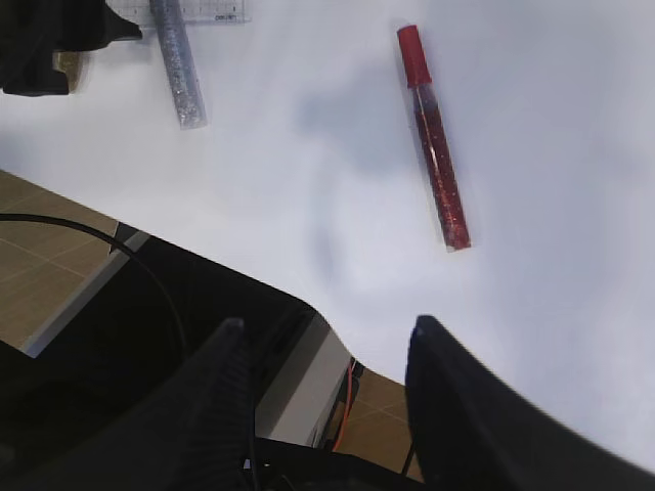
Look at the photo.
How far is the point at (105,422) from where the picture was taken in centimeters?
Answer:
about 46.9 centimetres
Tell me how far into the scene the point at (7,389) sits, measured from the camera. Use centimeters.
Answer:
about 44.8 centimetres
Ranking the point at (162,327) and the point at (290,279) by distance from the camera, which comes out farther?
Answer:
the point at (162,327)
